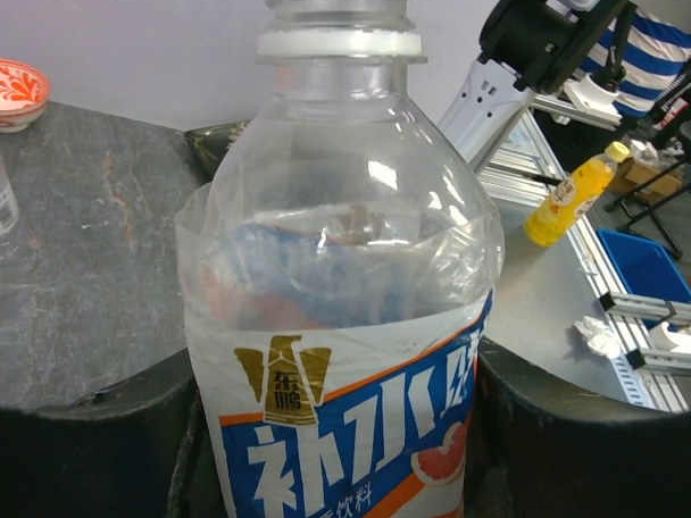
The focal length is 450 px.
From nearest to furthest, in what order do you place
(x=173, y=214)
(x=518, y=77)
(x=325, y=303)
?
(x=325, y=303), (x=518, y=77), (x=173, y=214)

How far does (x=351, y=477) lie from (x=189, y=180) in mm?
650

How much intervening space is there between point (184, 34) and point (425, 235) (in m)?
0.720

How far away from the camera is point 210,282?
0.073 m

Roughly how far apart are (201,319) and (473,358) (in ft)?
0.163

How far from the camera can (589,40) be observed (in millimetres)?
392

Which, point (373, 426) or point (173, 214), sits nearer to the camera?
point (373, 426)

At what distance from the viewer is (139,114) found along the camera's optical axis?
2.383 feet

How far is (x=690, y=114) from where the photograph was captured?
9.261 ft

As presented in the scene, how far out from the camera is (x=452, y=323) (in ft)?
0.246

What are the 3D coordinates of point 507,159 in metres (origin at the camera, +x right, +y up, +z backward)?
(0.369, 0.226, -1.003)

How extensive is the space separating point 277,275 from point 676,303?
1004 millimetres

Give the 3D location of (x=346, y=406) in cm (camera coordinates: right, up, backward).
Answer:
(0.0, -2.4, -7.4)

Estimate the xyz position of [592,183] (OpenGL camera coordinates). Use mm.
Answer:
(409, 125, -725)

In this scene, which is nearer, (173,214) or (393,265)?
(393,265)

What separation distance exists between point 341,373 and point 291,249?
21mm

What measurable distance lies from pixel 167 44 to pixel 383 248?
0.735 m

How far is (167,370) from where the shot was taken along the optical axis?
0.092 meters

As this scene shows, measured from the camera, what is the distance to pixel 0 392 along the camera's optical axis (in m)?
0.422

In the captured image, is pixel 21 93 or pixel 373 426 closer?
pixel 373 426

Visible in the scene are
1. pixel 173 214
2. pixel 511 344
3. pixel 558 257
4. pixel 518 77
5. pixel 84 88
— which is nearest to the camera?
pixel 518 77

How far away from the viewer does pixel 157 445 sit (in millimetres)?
66

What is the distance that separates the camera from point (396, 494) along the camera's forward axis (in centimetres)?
8.1
